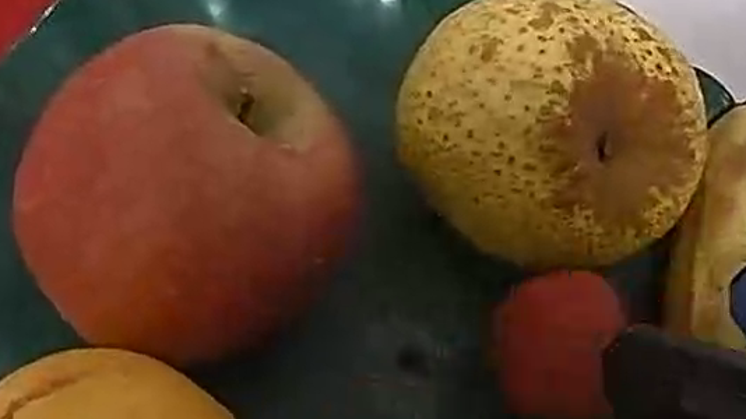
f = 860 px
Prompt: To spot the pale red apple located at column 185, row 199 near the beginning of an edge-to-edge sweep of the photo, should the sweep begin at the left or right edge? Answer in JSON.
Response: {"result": "left"}

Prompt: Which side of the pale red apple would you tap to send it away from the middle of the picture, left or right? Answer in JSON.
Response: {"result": "right"}

